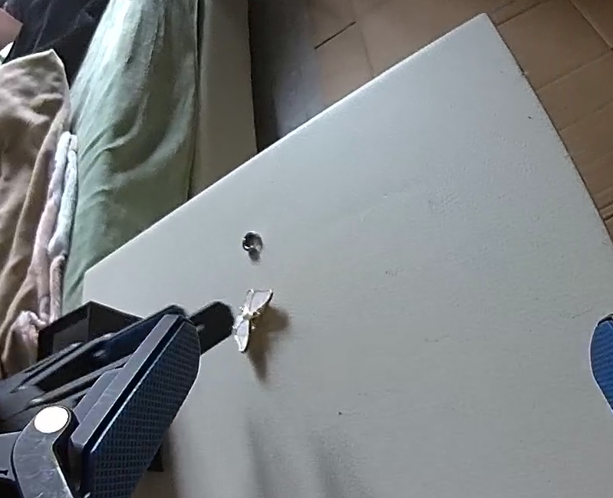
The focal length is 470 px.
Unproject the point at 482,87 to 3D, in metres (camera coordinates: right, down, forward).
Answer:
(0.090, -0.083, 0.222)

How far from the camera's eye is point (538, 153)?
192 millimetres

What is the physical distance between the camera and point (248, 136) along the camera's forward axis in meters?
0.89

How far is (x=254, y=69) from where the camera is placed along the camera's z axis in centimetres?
119.8

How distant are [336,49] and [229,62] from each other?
253 millimetres

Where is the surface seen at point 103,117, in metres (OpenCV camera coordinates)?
(-0.297, -0.176, 0.618)

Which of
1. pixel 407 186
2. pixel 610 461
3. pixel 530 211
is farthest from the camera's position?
pixel 407 186

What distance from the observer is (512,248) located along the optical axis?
19.0cm

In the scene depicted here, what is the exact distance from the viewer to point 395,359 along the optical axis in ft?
0.70

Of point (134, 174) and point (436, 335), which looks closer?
point (436, 335)

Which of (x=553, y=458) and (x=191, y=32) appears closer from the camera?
(x=553, y=458)

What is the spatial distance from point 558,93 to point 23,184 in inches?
32.36

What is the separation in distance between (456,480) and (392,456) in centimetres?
3.3

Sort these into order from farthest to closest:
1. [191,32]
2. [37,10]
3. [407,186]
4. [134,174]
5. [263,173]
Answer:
[37,10]
[191,32]
[134,174]
[263,173]
[407,186]

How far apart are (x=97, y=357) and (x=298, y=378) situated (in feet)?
0.35

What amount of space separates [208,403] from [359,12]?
99.1 centimetres

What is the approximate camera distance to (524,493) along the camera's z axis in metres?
0.15

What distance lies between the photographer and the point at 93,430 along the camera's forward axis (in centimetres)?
7.8

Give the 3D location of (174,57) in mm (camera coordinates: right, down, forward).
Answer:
(-249, -333, 782)

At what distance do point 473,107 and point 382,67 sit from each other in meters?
0.75

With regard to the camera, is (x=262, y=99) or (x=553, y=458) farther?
(x=262, y=99)

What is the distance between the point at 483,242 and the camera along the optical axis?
0.20m

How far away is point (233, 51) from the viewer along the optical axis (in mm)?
987
